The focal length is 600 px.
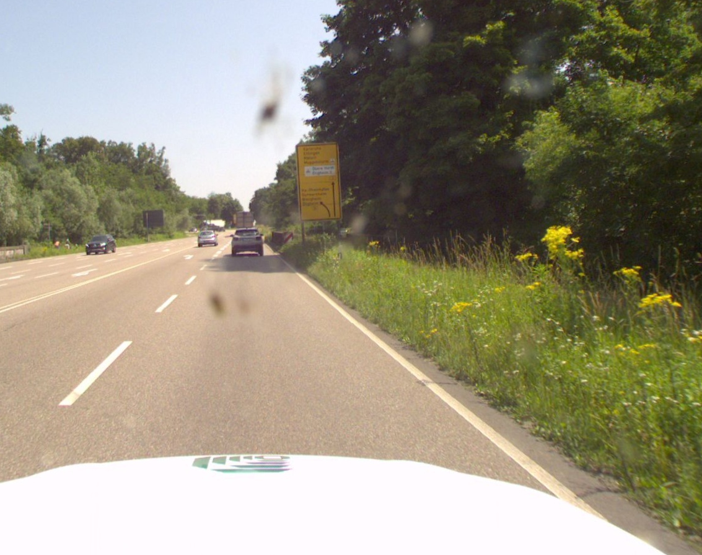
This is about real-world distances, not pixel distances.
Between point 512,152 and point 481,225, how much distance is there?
6345mm

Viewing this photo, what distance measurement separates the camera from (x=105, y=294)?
14.0m

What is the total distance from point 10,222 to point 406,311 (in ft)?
210

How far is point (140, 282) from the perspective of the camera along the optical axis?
17377 millimetres

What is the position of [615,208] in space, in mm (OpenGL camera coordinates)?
(6606, 1843, -17151)

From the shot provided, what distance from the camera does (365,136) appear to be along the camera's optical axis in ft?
95.3

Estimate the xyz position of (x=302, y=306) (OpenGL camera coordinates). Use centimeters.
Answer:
(-106, -56, -1216)

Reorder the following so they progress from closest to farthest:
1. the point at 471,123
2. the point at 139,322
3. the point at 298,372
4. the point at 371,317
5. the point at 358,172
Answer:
the point at 298,372
the point at 139,322
the point at 371,317
the point at 471,123
the point at 358,172

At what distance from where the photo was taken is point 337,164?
29.9 metres

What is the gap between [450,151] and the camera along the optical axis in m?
23.0

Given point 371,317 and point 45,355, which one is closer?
point 45,355

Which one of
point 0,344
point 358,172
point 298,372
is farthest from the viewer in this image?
point 358,172

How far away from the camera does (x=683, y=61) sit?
1428 cm

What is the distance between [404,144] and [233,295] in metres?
13.1

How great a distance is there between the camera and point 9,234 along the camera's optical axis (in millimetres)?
62954

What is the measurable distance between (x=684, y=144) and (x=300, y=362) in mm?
10122

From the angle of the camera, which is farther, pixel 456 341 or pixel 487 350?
pixel 456 341

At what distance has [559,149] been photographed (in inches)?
716

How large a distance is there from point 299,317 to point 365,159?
1810 cm

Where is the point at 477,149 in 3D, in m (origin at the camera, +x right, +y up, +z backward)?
(4.24, 4.50, -22.25)

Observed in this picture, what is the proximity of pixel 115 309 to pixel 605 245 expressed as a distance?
14.6 m

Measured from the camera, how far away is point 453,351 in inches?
293
